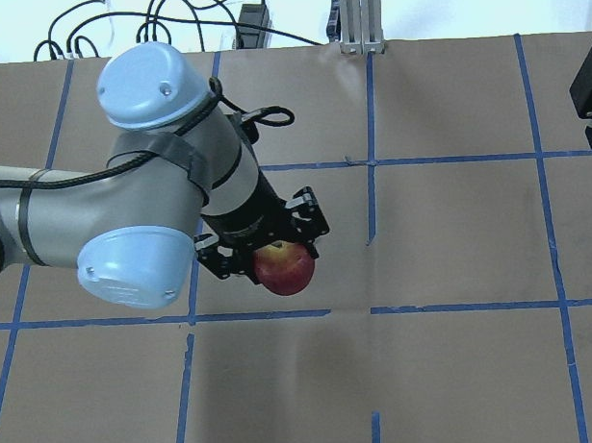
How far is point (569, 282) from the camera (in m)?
0.89
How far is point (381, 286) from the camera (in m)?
0.90
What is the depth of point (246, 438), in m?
0.82
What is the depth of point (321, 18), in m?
1.21
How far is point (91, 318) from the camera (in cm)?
90.3
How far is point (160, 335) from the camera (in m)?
0.89
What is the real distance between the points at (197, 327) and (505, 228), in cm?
43.8
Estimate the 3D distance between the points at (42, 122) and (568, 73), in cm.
81.6
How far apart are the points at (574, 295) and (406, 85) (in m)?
0.42
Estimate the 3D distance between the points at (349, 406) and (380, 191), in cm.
31.8
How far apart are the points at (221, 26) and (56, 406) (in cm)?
74.4
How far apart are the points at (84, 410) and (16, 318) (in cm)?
17.4
